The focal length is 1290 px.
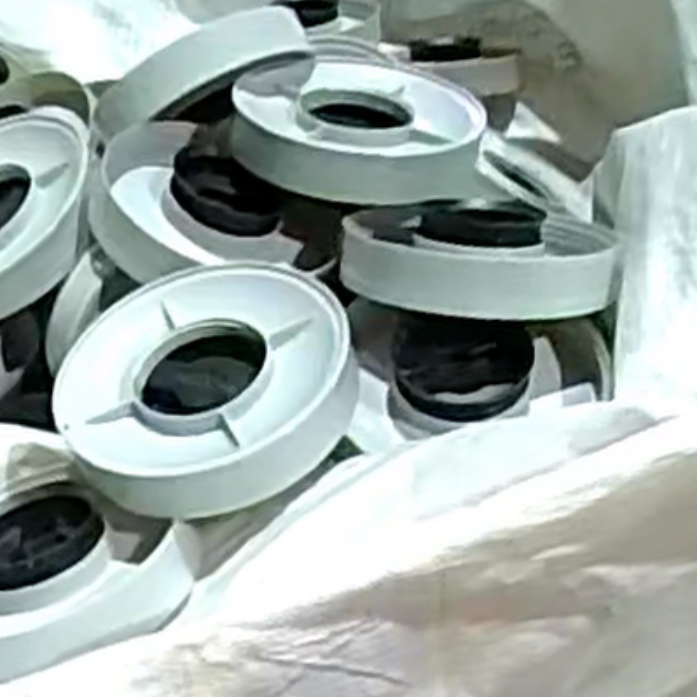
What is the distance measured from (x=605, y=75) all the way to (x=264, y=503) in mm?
822

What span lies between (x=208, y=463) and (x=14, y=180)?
1.065 ft

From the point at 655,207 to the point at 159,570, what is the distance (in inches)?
13.03

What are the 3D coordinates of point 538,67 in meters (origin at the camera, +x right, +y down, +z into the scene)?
(0.194, -0.290, 1.368)

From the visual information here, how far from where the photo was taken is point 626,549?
48.5 centimetres

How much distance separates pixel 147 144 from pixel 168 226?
0.089 m

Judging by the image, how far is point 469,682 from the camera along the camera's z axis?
0.482 m

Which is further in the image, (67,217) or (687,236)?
(67,217)

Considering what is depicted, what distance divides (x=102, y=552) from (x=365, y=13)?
88.0 cm

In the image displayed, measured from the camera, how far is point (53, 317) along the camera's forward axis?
0.807m

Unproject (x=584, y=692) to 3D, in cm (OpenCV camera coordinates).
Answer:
(9.3, 13.7, 52.9)

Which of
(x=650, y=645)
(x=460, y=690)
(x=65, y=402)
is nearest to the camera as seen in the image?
(x=460, y=690)

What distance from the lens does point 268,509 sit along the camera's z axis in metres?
0.647

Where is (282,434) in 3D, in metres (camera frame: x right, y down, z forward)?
(-0.032, 0.040, 0.612)

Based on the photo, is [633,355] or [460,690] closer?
[460,690]

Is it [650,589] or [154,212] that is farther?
[154,212]

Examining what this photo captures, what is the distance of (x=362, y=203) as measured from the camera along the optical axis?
30.81 inches

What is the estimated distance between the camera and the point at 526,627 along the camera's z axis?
484 mm

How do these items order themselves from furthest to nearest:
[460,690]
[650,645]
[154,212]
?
1. [154,212]
2. [650,645]
3. [460,690]

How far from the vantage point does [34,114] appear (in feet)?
2.927

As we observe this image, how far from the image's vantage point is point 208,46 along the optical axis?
0.795 metres

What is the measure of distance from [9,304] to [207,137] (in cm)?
16.5

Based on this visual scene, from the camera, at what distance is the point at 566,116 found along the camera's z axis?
1376 mm
